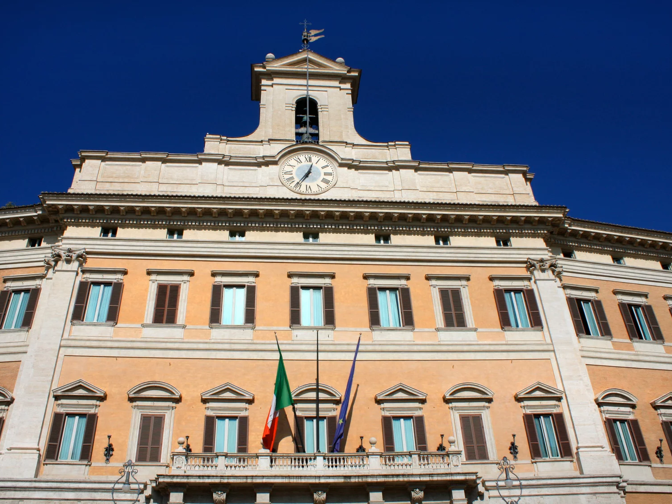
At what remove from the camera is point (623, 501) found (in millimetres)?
20059

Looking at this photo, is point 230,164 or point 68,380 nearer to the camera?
point 68,380

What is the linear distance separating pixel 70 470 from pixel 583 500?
15.4 meters

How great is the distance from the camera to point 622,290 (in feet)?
83.4

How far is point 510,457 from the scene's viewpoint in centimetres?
2050

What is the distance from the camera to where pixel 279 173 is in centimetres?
2551

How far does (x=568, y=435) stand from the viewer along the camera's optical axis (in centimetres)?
2111

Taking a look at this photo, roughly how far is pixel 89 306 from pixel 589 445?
17159 mm

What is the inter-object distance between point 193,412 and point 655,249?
64.4ft

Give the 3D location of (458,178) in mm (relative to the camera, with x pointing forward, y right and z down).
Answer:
(26370, 4955, -2974)

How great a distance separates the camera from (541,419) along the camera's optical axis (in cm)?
2142

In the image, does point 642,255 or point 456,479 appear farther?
point 642,255

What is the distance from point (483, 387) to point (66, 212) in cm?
1598

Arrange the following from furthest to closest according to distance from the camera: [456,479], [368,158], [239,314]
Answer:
[368,158], [239,314], [456,479]

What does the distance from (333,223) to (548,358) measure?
905 centimetres

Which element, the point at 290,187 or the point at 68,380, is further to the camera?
the point at 290,187

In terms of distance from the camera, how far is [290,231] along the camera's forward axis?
2430cm

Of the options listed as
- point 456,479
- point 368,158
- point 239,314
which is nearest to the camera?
point 456,479

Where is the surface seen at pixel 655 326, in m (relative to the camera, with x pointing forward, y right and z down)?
(24.95, 12.20, 2.84)

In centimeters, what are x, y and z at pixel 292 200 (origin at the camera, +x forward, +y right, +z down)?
(2411, -162, -189)

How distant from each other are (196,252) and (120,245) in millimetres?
2724

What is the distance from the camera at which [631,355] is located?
2379 cm

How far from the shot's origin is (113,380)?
20.7 metres
